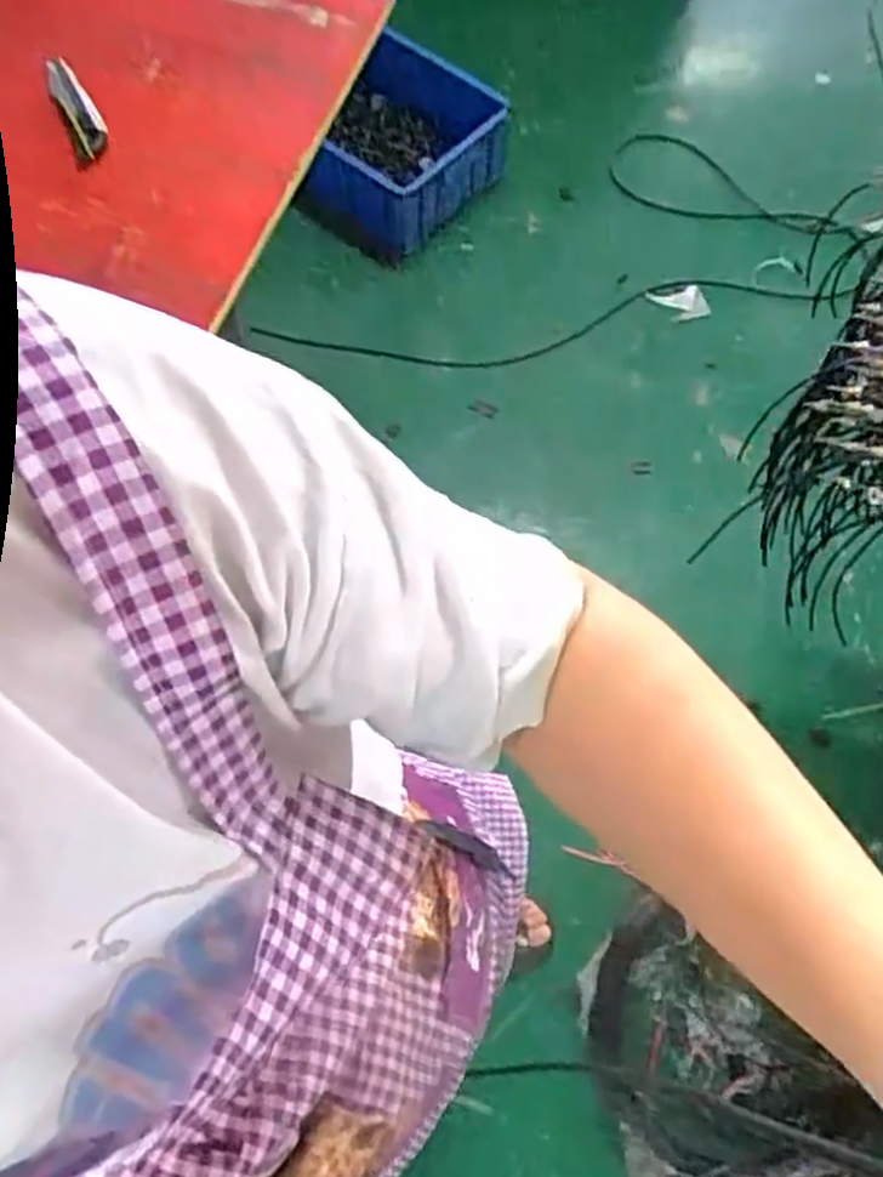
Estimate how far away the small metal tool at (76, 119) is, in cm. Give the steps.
Edges: (54, 57), (98, 161)
Physical span across the view ≈ 12.4 cm
Apparent span = √((98 - 54)² + (161 - 57)²) = 113 px
Focal length ≈ 920 px
Depth = focal length · physical span / apparent span = 920 · 12.4 / 113 = 101.0 cm
